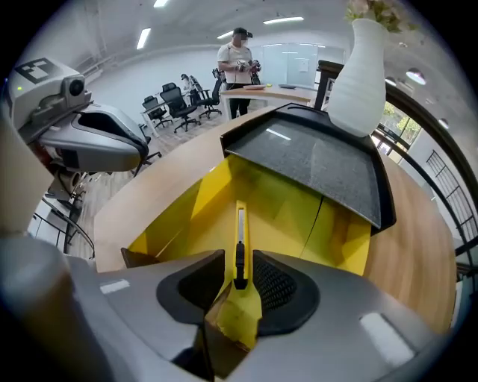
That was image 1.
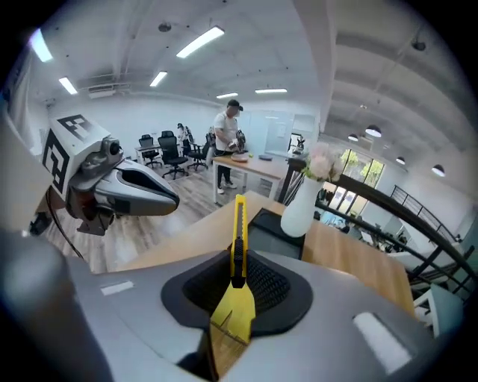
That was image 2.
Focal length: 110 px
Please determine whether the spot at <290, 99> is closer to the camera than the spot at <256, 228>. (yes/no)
no
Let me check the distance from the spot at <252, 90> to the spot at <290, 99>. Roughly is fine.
~1.9 m
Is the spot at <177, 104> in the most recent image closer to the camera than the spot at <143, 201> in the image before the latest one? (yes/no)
no
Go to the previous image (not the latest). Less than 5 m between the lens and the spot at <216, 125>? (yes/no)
yes
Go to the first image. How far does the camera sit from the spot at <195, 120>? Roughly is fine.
~2.4 m
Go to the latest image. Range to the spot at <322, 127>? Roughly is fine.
~4.2 m
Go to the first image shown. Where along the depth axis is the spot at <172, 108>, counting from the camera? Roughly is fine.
~1.9 m
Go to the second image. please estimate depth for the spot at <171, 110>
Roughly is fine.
~4.0 m
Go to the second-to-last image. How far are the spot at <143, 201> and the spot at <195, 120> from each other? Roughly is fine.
~3.0 m
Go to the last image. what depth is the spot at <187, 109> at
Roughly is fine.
~4.5 m
